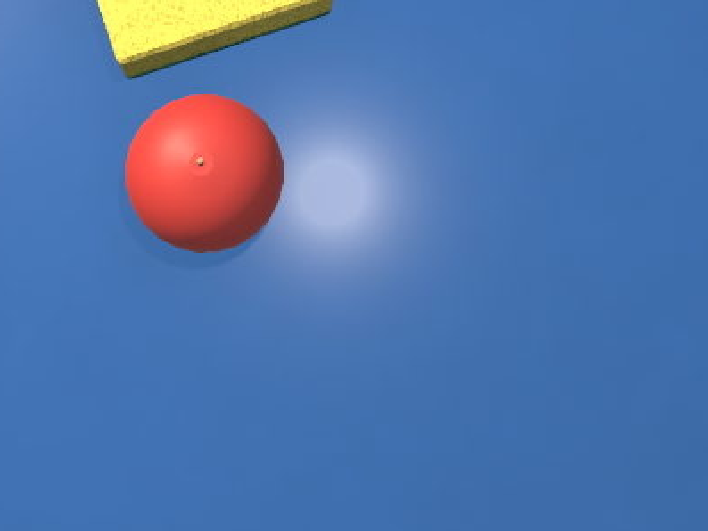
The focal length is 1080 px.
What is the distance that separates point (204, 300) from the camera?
0.516 metres

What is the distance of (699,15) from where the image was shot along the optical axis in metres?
0.545

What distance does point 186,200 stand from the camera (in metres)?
0.455

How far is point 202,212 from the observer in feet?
1.501

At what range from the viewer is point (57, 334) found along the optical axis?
20.05 inches

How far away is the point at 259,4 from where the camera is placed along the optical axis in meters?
0.490

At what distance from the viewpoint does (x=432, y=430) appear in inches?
20.61
